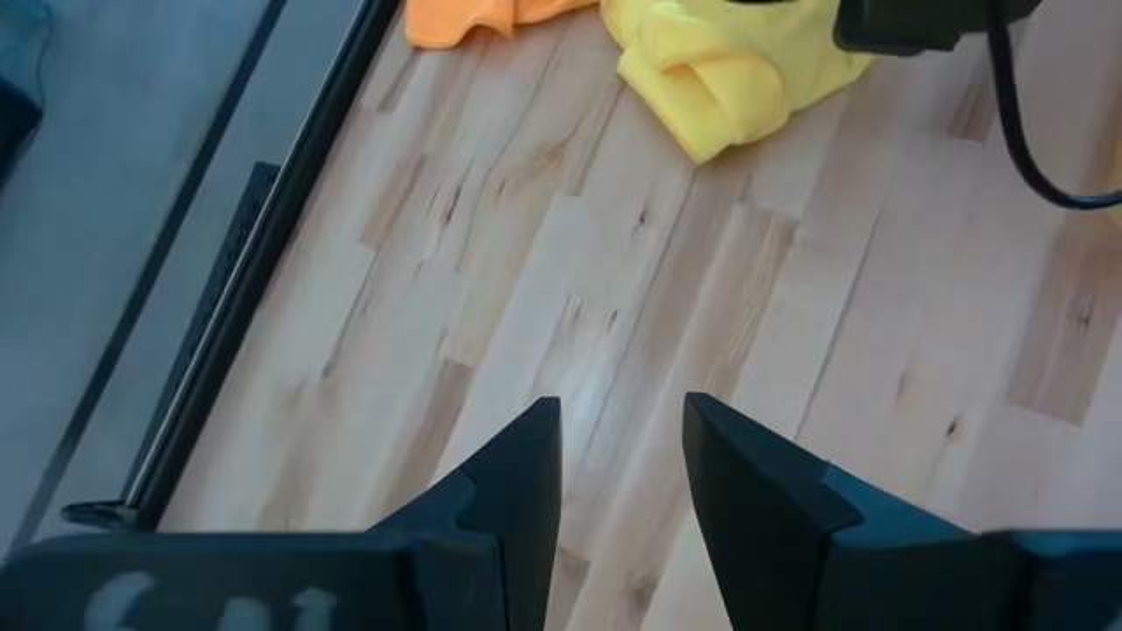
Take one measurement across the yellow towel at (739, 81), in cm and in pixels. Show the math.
Physical span ≈ 15.0 cm
Opposite edges: (628, 81), (851, 81)
Span in the image = 851 − 628 = 223 px
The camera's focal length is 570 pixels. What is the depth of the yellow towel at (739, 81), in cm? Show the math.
Depth = focal length × physical span / span in the image = 570 × 15.0 / 223 = 38.3 cm
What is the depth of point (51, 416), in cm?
182.6
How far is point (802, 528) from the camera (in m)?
0.062
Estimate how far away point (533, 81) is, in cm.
46.2
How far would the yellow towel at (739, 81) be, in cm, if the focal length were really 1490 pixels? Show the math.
Depth = focal length × physical span / span in the image = 1490 × 15.0 / 223 = 100.2 cm
